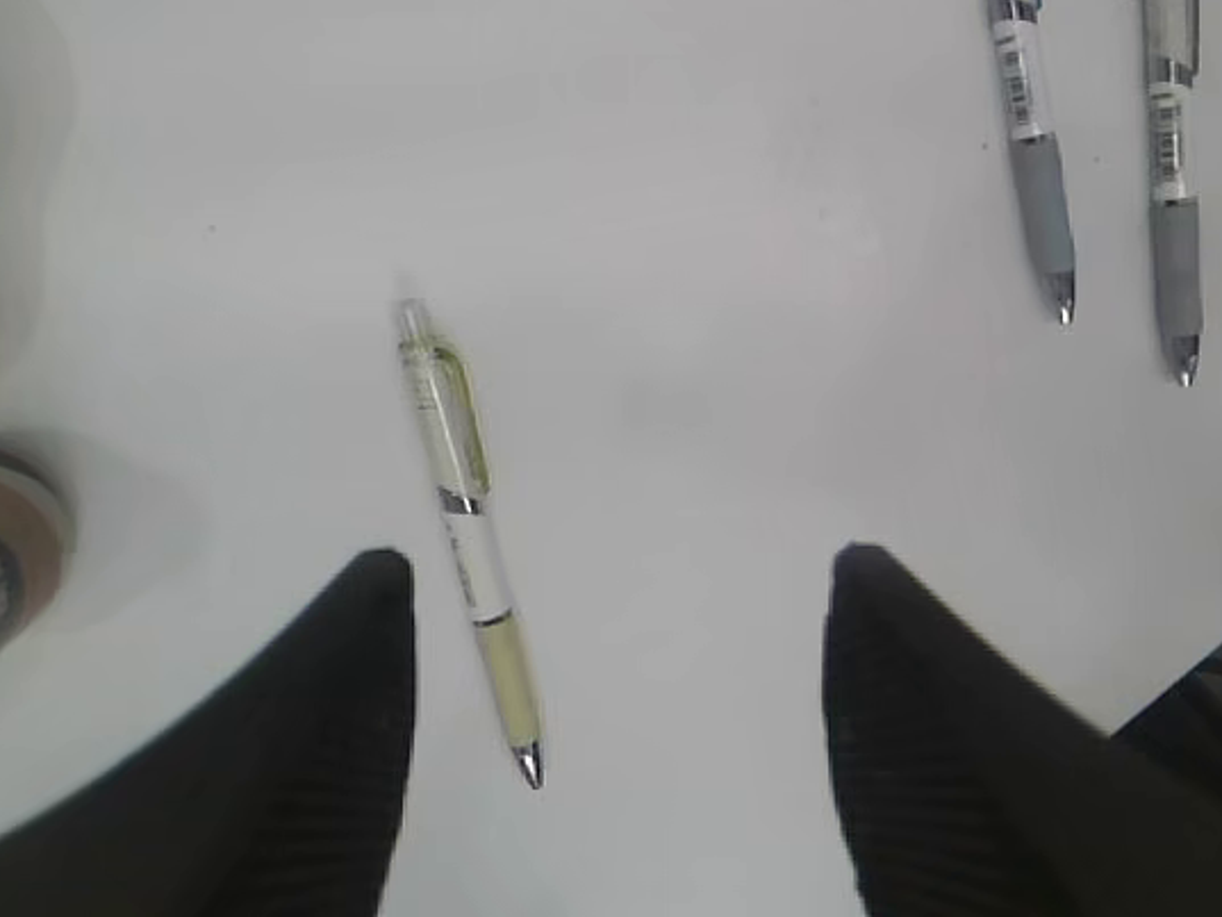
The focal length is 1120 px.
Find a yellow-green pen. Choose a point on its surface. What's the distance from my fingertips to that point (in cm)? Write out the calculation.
Where the fingertips would meet: at (622, 629), depth: about 12.0 cm
Yellow-green pen: at (469, 531), depth: about 31.9 cm
Forward = object depth - fingertip depth = 31.9 - 12.0 = 19.9 cm
Right of the fingertips: about -4.0 cm
Down from the fingertips: about 2.5 cm
Straight-line distance = sqrt(forward^2 + right^2 + down^2) = sqrt(19.9^2 + (-4.0)^2 + 2.5^2) = 20.5 cm
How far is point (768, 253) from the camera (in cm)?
32.4
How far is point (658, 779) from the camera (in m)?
0.341
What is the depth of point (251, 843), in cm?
7.0
